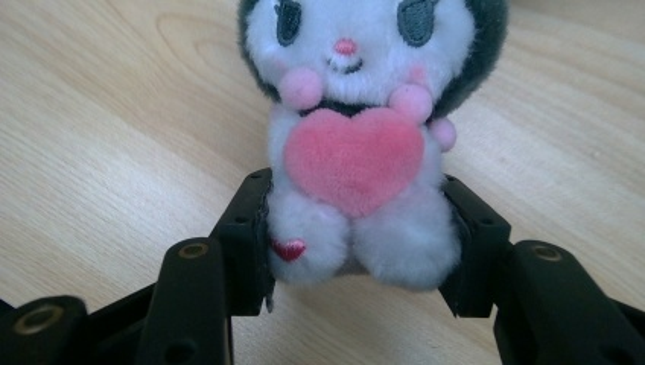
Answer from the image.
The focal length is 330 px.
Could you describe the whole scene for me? A black two-jawed gripper reaches in from the bottom of the picture around a fluffy white and dark plush character with a pink heart on its front. Behind it is a light wood-grain surface, and the top of the toy's head is cut off by the edge of the photo.
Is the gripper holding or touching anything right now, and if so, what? The gripper has its two black jaws on either side of a soft plush toy with a pink heart on its front.
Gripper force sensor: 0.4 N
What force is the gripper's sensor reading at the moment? It reads 0.4 N.
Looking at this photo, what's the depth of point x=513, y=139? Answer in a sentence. It's 0.146 m away.
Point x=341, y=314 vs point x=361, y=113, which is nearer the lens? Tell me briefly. Closer: point x=361, y=113
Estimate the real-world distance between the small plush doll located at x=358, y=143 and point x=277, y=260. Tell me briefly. About 0.033 m apart.
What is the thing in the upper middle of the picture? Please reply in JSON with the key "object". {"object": "plush toy"}
